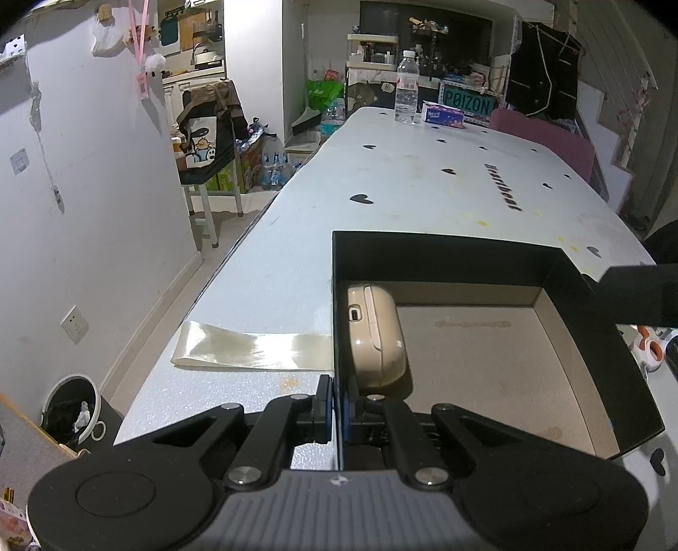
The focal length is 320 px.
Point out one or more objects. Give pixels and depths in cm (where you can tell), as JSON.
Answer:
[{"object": "water bottle", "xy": [407, 87]}, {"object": "beige earbud case", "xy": [375, 335], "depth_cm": 18.1}]

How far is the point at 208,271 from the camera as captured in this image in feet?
4.64

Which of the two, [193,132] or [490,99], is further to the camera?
[490,99]

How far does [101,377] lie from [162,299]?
1.424ft

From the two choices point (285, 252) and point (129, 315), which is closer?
point (285, 252)

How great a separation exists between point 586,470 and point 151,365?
1.25 metres

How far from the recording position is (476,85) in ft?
4.92

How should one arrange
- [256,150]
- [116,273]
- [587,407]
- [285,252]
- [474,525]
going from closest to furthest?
[474,525], [587,407], [285,252], [116,273], [256,150]

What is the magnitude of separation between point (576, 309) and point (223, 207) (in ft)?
6.52

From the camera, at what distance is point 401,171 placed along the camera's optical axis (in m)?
0.48

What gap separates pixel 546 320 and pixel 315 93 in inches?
91.45

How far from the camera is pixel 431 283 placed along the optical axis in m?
0.24

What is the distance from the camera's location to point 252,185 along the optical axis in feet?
6.61

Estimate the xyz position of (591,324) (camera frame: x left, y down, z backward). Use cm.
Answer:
(-19.0, 1.0, -18.3)

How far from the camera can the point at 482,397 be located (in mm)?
198

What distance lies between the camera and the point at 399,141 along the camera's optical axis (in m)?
0.62

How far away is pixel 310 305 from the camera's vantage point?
0.26m

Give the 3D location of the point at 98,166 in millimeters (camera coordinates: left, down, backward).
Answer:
(753, -450, -702)
